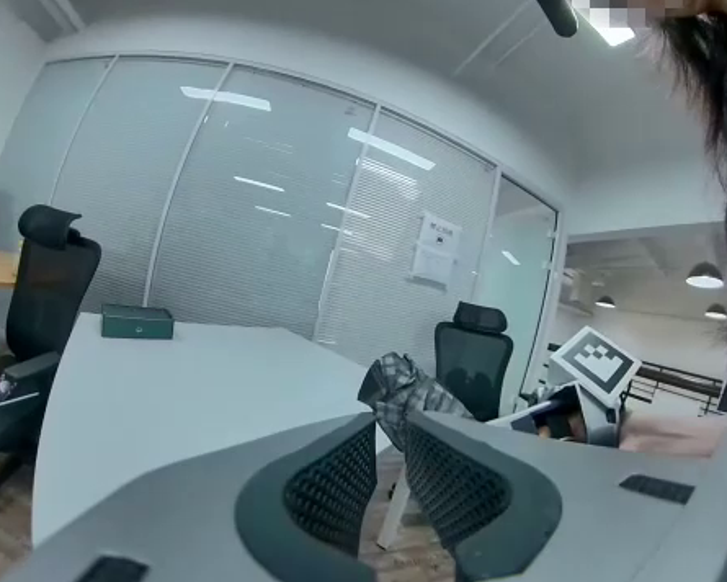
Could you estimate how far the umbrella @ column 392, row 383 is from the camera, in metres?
It's 0.232 metres away.
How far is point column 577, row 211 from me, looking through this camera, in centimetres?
Point column 577, row 211 sits about 198.8 centimetres away.
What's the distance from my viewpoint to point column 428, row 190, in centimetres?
That's 160.4 centimetres.
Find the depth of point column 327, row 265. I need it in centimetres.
147.5 centimetres.
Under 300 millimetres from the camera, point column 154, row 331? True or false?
false
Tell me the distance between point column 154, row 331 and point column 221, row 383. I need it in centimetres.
Best guess: 33.8 centimetres.
